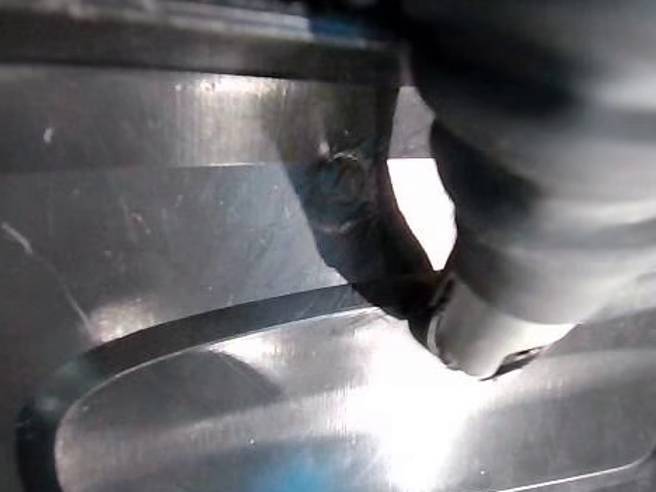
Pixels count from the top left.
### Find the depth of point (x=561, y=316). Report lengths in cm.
The camera is 6.2 cm from point (x=561, y=316).

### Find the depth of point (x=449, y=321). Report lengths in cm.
The camera is 8.1 cm from point (x=449, y=321).

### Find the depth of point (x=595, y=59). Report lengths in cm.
The camera is 4.1 cm from point (x=595, y=59).

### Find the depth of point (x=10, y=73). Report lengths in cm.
The camera is 7.5 cm from point (x=10, y=73).

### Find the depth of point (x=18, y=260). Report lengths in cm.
The camera is 8.2 cm from point (x=18, y=260).

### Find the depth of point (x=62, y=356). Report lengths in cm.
The camera is 8.7 cm from point (x=62, y=356).

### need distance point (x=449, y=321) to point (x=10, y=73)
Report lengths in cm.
Approximately 8.8 cm.

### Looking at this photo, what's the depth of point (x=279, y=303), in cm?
The depth is 9.2 cm.

